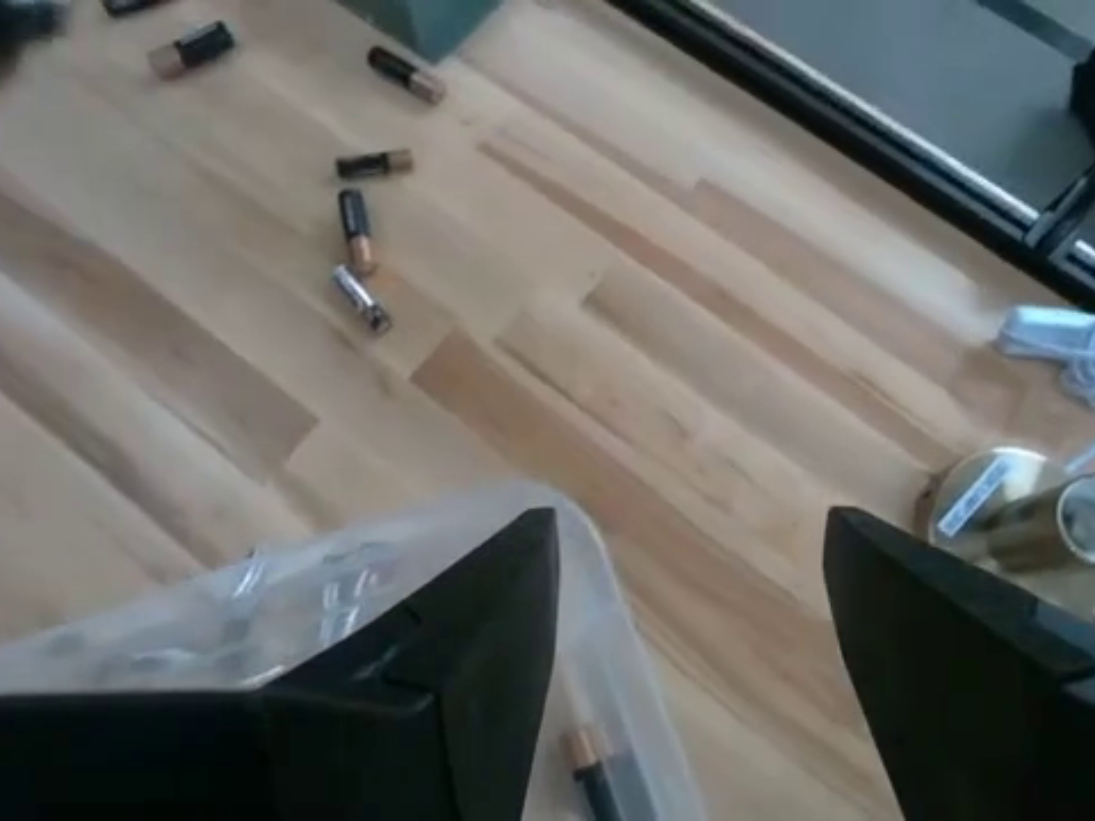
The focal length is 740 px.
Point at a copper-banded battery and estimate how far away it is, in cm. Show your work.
Position in the image: (393, 67)
Opposite edges: (368, 53), (443, 96)
Apparent size = sqrt((443 - 368)^2 + (96 - 53)^2) = 86 px
Physical size: about 5.4 cm
Depth = focal length * physical size / apparent size = 740 * 5.4 / 86 = 46.5 cm
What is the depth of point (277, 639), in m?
0.351
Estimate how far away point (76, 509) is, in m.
0.363
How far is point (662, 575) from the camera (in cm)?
37.6
